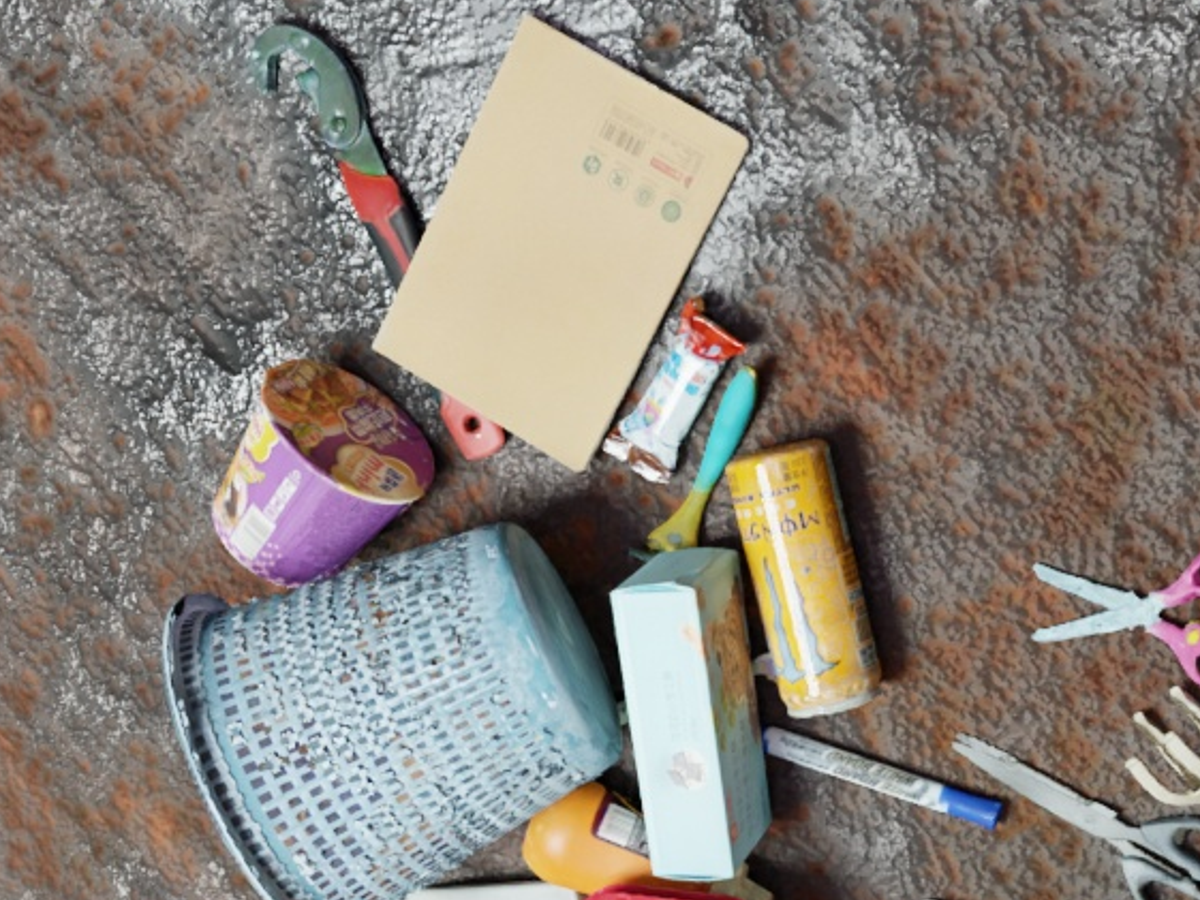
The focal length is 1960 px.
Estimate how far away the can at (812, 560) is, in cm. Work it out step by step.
Opposite edges: (772, 448), (831, 714)
True size ≈ 15.0 cm
Size in the image = √((831 - 772)² + (714 - 448)²) = 272 px
Depth = focal length × true size / size in the image = 1960 × 15.0 / 272 = 108.1 cm
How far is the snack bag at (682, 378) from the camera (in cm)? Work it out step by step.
Opposite edges: (702, 299), (610, 457)
True size ≈ 10.2 cm
Size in the image = √((702 - 610)² + (457 - 299)²) = 183 px
Depth = focal length × true size / size in the image = 1960 × 10.2 / 183 = 109.2 cm
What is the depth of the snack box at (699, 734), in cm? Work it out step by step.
Opposite edges: (672, 550), (714, 882)
True size ≈ 18.6 cm
Size in the image = √((714 - 672)² + (882 - 550)²) = 335 px
Depth = focal length × true size / size in the image = 1960 × 18.6 / 335 = 108.8 cm
